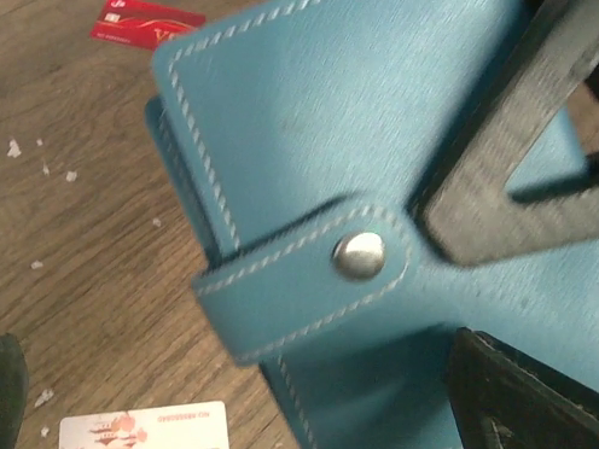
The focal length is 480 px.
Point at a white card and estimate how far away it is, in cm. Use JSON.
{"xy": [145, 439], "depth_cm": 24.2}
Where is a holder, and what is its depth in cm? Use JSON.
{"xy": [350, 138], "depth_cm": 9.1}
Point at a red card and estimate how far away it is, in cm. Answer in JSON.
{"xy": [145, 19], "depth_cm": 39.3}
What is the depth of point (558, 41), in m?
0.080
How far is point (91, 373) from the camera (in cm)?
25.5
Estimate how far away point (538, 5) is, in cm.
10.2
